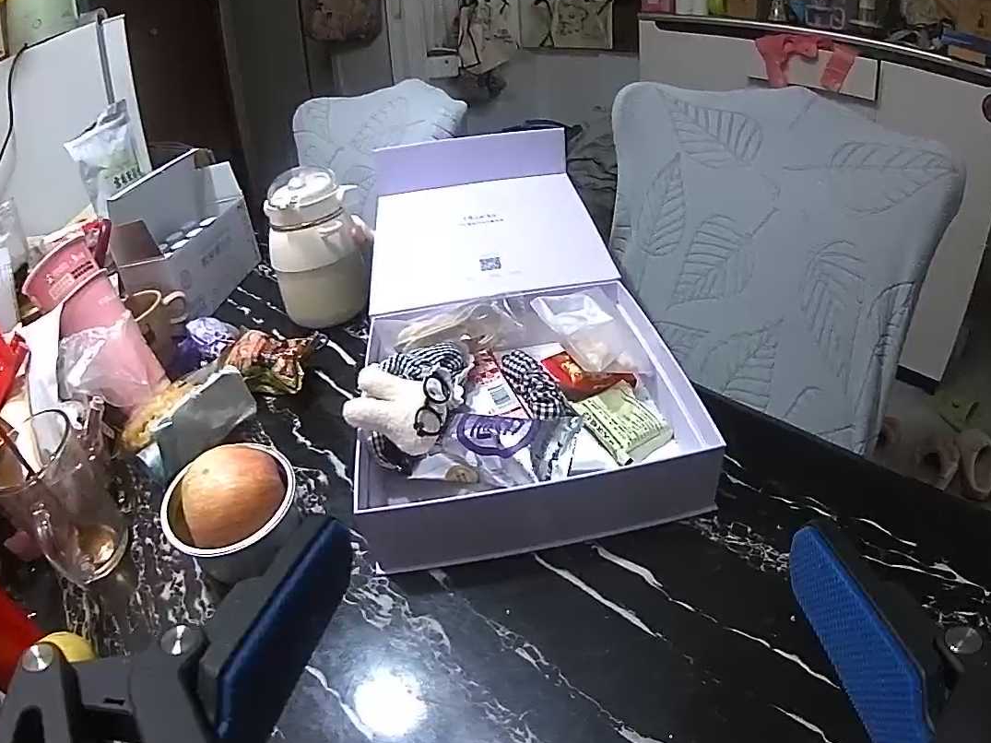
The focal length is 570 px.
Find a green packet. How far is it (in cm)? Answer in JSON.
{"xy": [616, 416], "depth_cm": 40.9}
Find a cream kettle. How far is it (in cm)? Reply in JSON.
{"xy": [319, 241], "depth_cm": 50.3}
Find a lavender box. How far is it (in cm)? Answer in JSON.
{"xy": [483, 216], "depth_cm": 57.4}
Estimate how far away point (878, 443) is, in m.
1.352
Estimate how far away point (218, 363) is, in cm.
45.2
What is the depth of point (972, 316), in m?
1.879
